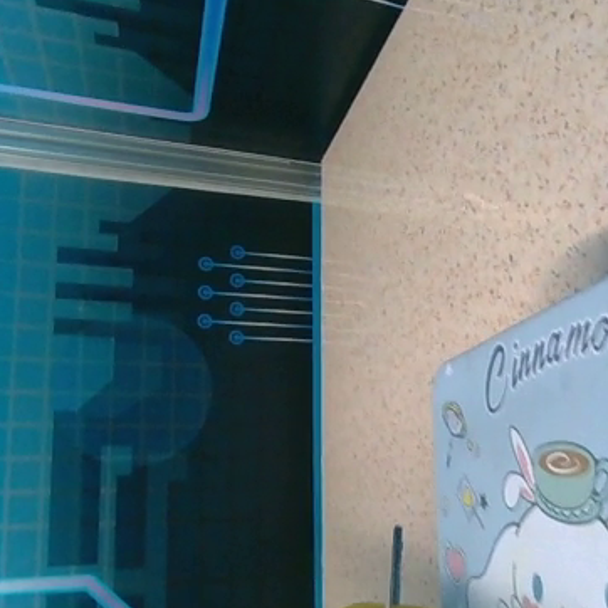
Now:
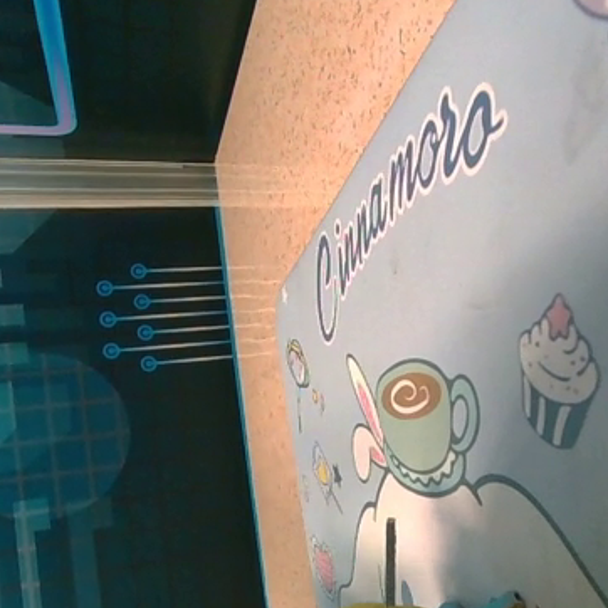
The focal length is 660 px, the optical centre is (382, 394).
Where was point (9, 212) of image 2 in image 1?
[132, 185]
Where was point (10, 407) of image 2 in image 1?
[110, 360]
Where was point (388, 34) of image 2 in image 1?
[544, 52]
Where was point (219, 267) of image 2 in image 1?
[310, 258]
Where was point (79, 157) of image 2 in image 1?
[202, 143]
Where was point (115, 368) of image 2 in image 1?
[205, 337]
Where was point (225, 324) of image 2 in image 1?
[309, 311]
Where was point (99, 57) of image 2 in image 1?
[245, 56]
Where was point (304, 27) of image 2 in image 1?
[451, 44]
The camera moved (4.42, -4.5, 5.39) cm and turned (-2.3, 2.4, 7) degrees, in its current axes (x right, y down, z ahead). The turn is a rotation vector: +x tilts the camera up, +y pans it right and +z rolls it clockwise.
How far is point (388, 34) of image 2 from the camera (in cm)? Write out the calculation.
In image 1: (544, 52)
Lens distortion: small
With the camera's turn undone = (544, 52) rotated by (2.3, -2.4, -7) degrees = (473, 5)
Shift in x = 473 - 388 = 85 px
Pixels from centre = 473 - 382 = 91 px
Depth = (focal length * move right - pixels from centre * move ahead) / shift = (660 * 4.42 - 91 * 5.39) / 85 = (2917.2 - 490.49) / 85 = 2426.71 / 85 = 28.5 cm
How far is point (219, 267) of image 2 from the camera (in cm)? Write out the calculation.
In image 1: (310, 258)
Lens distortion: small
With the camera's turn undone = (310, 258) rotated by (2.3, -2.4, -7) degrees = (263, 241)
Shift in x = 263 - 219 = 44 px
Pixels from centre = 263 - 382 = -119 px
Depth = (focal length * move right - pixels from centre * move ahead) / shift = (660 * 4.42 - (-119) * 5.39) / 44 = (2917.2 - (-641.41)) / 44 = 3558.61 / 44 = 80.9 cm
